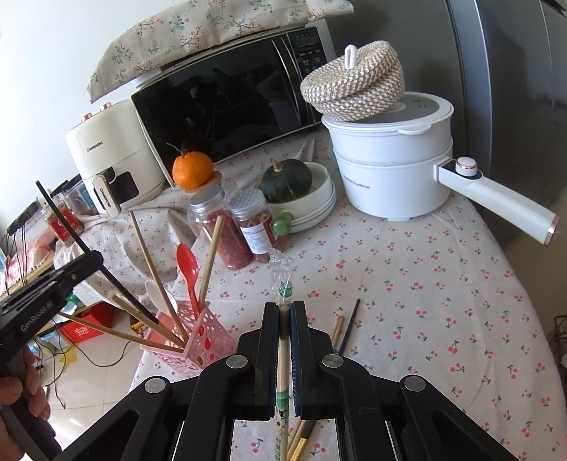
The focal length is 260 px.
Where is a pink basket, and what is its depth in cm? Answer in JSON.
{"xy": [209, 343], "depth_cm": 28.5}
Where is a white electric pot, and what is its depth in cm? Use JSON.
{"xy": [398, 168], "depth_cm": 36.1}
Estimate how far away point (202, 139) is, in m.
0.553
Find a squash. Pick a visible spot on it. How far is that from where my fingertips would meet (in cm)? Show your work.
Where the fingertips would meet: at (287, 311), depth ≈ 12.9 cm
Squash: at (286, 181), depth ≈ 46.5 cm
Ahead = object depth - fingertip depth = 46.5 - 12.9 = 33.6 cm
Right of the fingertips ≈ 0.2 cm
Down from the fingertips ≈ -13.9 cm
Distance = √(ahead² + right² + down²) = √(33.6² + 0.2² + (-13.9)²) = 36.4 cm
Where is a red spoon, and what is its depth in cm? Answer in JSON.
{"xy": [187, 265], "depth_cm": 27.5}
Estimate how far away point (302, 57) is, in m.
0.495
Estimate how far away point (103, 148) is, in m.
0.523
